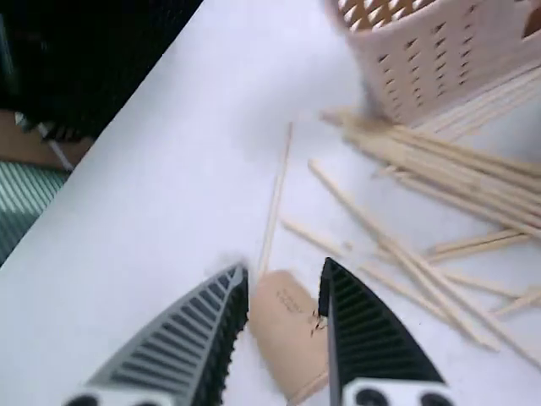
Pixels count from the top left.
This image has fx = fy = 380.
Q1. So how far away from us is the chopsticks at (439,178) in this picture? Round it.
A1. about 29 centimeters

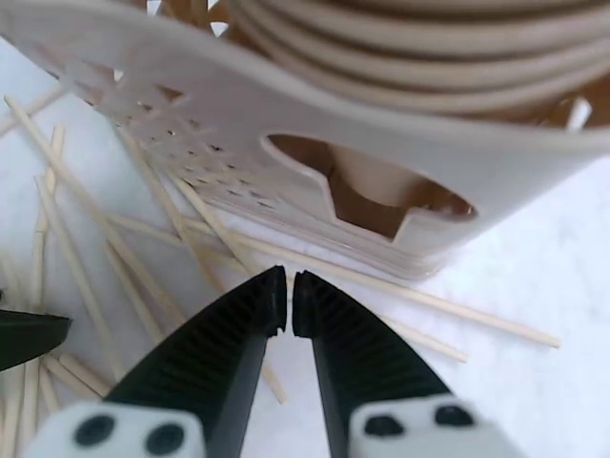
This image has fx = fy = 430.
Q2. So how far away from us is the point at (156,383) in this picture? Round it.
A2. about 9 centimeters

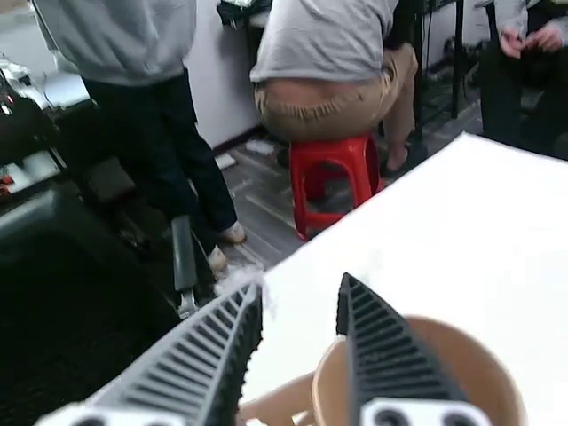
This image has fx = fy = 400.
Q3. So how far away from us is the top cup at (498,381) in this picture? Round it.
A3. about 15 centimeters

